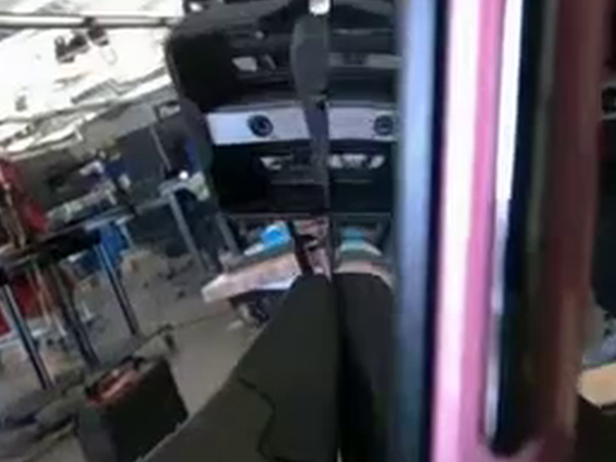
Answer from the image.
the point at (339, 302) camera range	95 millimetres
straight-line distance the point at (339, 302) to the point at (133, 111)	5272 millimetres
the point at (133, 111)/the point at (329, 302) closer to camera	The point at (329, 302)
